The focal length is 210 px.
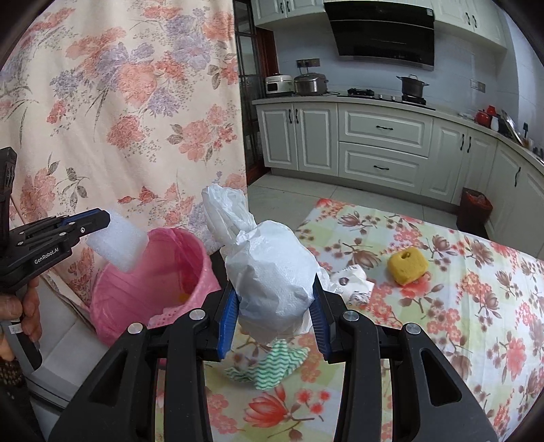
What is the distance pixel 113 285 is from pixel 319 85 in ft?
6.229

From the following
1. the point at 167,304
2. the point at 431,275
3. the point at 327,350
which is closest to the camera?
the point at 327,350

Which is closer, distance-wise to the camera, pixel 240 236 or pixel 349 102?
pixel 240 236

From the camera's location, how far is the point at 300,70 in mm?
1763

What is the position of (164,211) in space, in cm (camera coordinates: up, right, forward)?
(3.1, -26.8, 46.6)

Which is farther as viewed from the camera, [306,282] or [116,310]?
[116,310]

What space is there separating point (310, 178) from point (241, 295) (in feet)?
6.274

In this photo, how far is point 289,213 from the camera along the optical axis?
1577 mm

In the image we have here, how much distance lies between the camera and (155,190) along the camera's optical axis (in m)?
0.428

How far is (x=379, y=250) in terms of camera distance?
0.364 m

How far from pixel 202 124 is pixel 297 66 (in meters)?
1.925

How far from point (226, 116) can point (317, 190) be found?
132.2cm

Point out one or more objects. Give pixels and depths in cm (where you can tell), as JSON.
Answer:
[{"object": "table", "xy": [476, 306]}, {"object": "bin", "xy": [150, 272], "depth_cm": 40.0}]

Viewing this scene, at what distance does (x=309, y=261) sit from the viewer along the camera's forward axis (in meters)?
0.112

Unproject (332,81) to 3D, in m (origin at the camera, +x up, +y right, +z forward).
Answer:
(1.419, 0.588, 1.665)

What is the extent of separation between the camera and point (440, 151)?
110.0 centimetres

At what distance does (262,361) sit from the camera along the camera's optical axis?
8.27 inches

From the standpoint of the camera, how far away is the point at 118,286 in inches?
12.81
